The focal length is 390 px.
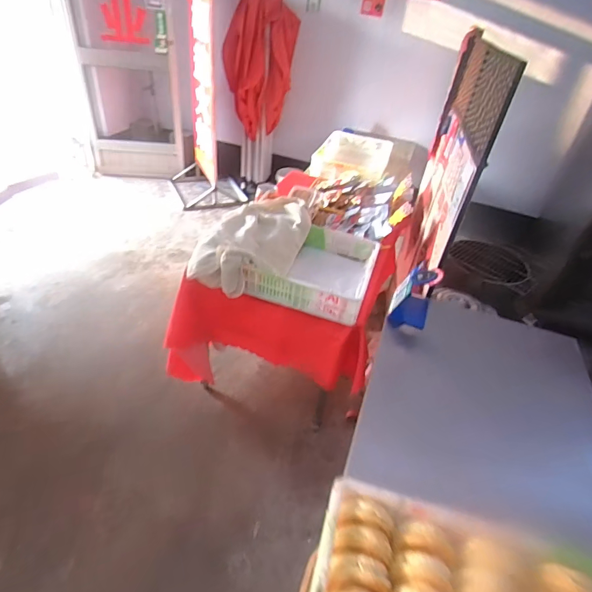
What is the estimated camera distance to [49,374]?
187.6 centimetres

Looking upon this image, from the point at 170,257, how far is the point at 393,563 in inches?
98.54

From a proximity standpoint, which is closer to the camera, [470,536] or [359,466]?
[470,536]

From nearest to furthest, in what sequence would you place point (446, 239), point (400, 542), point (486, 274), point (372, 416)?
point (400, 542), point (446, 239), point (372, 416), point (486, 274)

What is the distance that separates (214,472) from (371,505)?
44.11 inches

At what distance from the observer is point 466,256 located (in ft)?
7.682

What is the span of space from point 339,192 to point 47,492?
73.56 inches

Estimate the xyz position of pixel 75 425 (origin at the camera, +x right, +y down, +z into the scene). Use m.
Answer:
(-1.006, 0.591, 1.798)

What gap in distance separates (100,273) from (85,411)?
83.4cm

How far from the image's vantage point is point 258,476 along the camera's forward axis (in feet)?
5.260

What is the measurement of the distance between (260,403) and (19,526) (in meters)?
1.020

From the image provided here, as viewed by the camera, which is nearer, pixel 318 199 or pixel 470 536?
pixel 470 536

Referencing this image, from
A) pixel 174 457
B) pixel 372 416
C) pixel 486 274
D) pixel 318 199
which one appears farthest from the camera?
pixel 486 274

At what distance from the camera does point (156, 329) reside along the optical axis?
219.0cm

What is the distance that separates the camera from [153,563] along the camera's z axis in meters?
1.357

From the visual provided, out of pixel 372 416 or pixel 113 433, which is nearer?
pixel 372 416

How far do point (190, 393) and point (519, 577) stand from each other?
1584 mm

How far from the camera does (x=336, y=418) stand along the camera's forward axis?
5.890 ft

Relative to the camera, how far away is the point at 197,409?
74.36 inches

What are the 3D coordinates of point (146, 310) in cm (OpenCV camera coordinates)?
(-85.3, 8.4, 224.1)

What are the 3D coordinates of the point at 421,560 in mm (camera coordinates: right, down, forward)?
(200, 424, 631)

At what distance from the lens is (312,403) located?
6.039 feet

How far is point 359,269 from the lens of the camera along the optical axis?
165.1 centimetres
